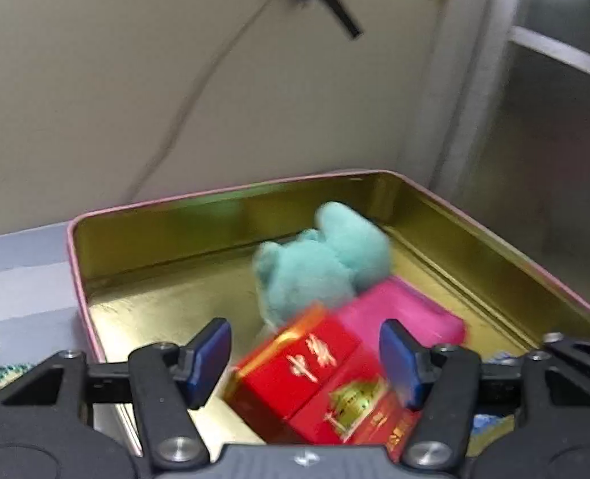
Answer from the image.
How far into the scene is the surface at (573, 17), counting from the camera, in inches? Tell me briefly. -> Somewhere near 15.8 in.
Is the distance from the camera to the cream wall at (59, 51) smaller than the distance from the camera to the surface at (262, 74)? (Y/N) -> Y.
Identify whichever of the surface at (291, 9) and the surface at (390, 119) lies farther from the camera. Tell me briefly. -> The surface at (390, 119), it's more distant.
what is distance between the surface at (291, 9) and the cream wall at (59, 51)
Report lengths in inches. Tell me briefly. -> It's about 9.0 in.
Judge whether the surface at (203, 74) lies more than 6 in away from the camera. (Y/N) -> Y.
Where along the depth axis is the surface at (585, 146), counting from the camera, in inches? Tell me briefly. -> 17.4 in, roughly.
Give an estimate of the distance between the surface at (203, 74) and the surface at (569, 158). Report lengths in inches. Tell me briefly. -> Estimated: 18.0 in.
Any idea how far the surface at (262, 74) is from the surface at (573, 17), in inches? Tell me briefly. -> Roughly 15.9 in.
